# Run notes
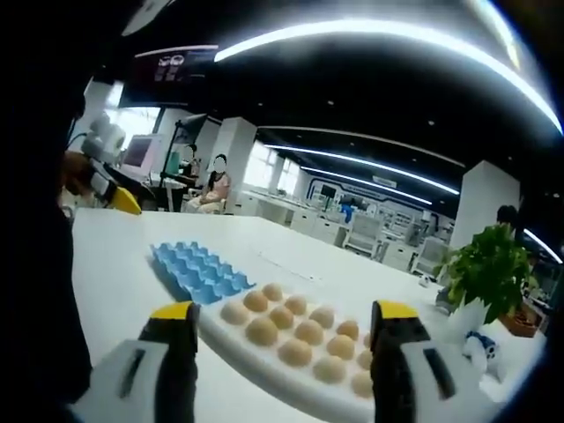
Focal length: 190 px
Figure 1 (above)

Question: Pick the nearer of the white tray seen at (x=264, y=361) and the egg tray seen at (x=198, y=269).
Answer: The white tray.

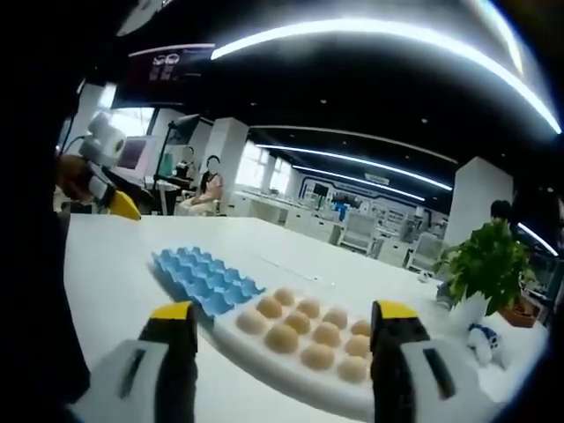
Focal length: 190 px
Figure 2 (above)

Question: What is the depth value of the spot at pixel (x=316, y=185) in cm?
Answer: 594.3 centimetres.

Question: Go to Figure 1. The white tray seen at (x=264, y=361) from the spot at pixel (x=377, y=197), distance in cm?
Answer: 631.6 centimetres.

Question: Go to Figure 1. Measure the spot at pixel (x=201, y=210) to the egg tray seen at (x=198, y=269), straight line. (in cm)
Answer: 208.4 centimetres.

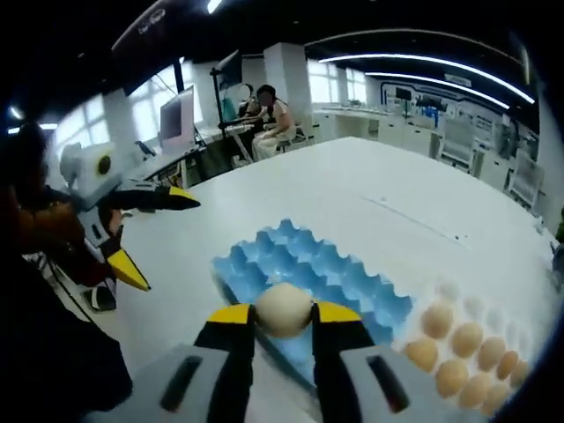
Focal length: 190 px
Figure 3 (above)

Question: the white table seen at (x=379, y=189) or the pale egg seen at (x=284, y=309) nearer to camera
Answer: The pale egg.

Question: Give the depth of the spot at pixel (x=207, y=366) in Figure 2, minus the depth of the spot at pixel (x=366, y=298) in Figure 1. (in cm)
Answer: -31.4 centimetres.

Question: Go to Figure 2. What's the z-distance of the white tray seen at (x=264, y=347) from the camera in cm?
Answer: 19.6 centimetres.

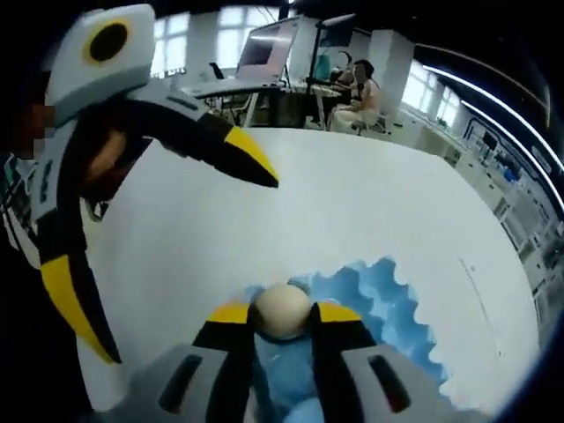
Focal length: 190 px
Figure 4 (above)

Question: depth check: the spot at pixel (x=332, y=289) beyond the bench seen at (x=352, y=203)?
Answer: No.

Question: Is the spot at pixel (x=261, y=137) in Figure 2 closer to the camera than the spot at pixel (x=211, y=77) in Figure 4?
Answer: No.

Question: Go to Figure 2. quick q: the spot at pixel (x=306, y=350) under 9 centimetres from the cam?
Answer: No.

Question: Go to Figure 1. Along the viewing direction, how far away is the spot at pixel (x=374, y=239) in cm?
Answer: 237.0 centimetres.

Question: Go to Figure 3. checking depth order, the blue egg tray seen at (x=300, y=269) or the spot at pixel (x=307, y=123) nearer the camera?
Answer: The blue egg tray seen at (x=300, y=269).

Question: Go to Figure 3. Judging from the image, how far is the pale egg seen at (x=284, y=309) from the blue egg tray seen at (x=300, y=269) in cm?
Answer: 12.5 centimetres.

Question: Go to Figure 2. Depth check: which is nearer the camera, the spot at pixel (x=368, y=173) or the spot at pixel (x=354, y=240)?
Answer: The spot at pixel (x=354, y=240).

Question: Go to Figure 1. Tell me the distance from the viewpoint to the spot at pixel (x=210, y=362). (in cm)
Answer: 16.7 centimetres.

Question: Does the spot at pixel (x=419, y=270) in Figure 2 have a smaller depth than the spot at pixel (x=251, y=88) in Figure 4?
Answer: No.

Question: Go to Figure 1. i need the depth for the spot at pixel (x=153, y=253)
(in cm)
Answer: 33.7 centimetres.

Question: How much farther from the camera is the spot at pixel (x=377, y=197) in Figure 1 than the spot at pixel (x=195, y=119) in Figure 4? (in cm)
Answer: 549.7 centimetres.

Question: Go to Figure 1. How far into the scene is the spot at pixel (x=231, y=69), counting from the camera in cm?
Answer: 220.9 centimetres.

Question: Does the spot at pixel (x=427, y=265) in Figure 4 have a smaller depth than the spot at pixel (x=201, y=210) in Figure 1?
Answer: Yes.

